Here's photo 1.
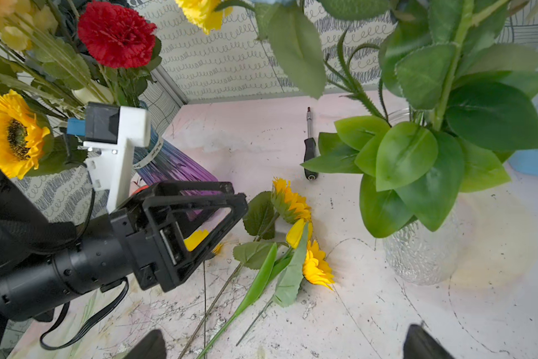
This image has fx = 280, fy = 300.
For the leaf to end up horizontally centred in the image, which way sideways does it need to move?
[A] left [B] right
A

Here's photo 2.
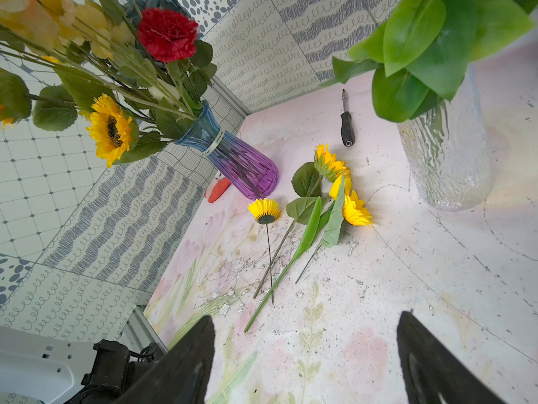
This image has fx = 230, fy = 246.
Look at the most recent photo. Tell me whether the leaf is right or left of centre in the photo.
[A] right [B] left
A

